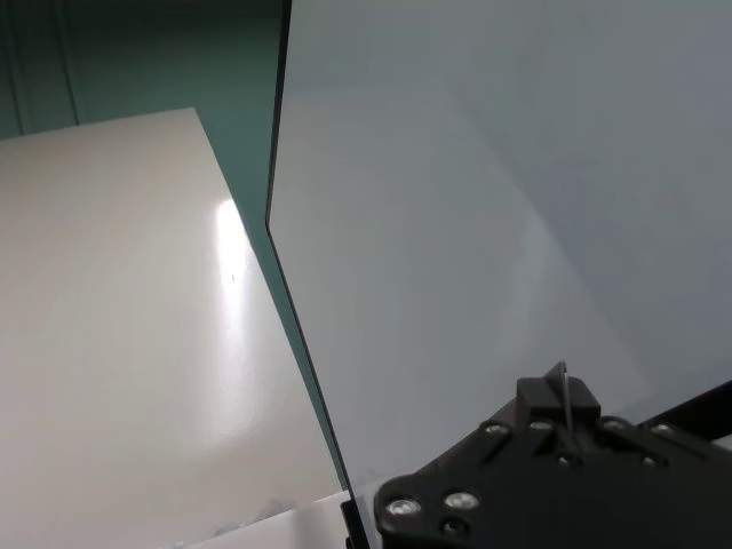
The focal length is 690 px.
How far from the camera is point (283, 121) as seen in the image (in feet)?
2.44

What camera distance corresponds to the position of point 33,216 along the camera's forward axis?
1.52m

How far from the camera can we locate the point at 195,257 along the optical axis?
1508 millimetres

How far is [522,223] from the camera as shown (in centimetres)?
33.3

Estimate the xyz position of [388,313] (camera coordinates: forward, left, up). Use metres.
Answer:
(0.555, -0.010, -0.024)

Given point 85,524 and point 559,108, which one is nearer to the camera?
point 559,108

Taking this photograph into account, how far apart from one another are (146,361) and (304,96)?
2.772 ft

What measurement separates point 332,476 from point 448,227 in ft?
3.04

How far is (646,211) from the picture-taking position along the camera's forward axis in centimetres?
25.3

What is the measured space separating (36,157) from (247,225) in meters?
0.51

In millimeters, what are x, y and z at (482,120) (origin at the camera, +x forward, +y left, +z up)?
(347, -53, 82)

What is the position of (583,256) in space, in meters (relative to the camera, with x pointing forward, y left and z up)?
(0.293, -0.088, 0.011)

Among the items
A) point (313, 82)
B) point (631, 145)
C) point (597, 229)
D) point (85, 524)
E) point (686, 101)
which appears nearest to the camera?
point (686, 101)

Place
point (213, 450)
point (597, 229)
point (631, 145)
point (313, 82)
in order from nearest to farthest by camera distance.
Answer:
point (631, 145) < point (597, 229) < point (313, 82) < point (213, 450)

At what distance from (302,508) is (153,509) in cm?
27.3

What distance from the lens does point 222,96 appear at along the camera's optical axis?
1.94 meters

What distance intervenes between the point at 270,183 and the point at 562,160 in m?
0.63

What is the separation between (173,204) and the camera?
5.248 ft

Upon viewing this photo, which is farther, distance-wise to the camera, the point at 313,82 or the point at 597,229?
the point at 313,82

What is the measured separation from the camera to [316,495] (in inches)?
47.97

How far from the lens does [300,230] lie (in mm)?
788

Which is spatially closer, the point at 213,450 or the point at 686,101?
the point at 686,101

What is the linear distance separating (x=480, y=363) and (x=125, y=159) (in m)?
1.47
